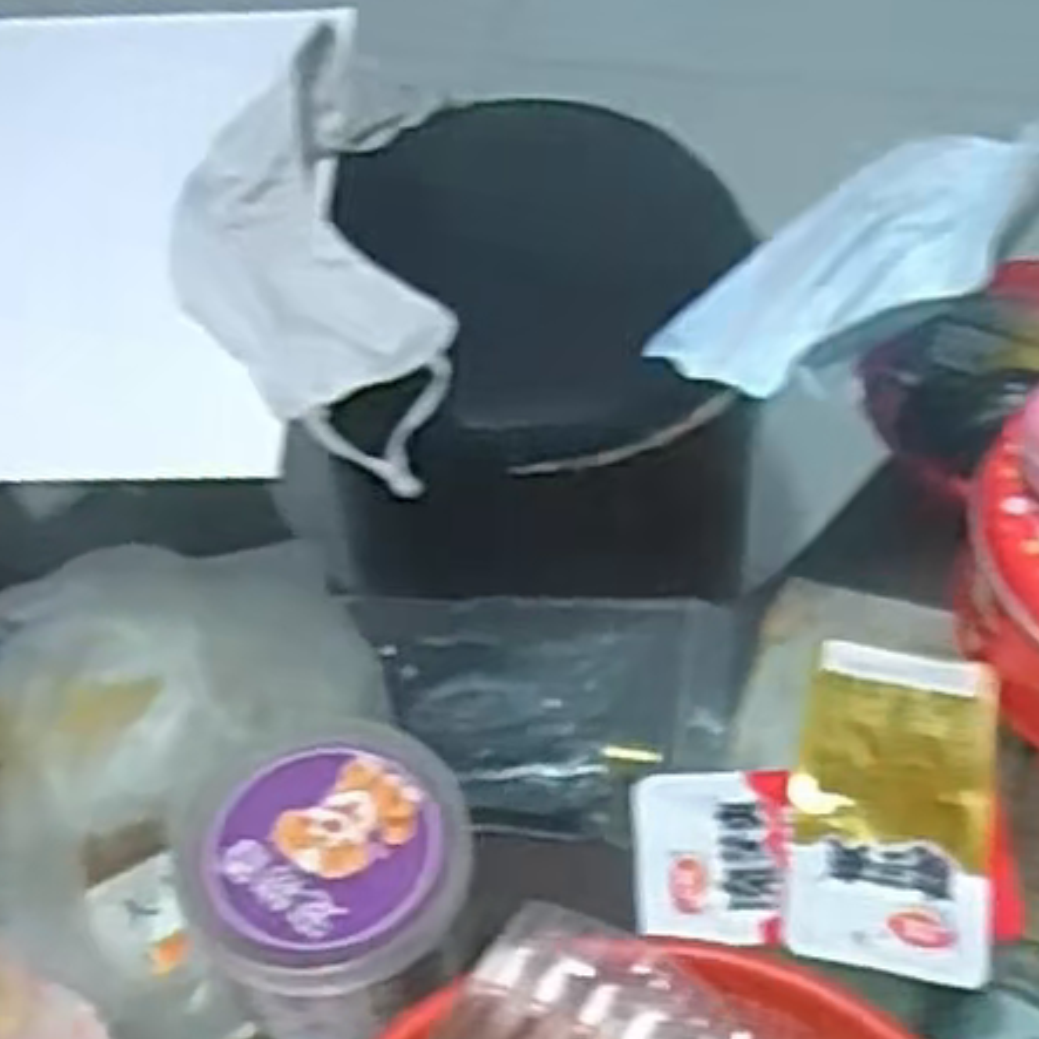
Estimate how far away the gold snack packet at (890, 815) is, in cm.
48.7
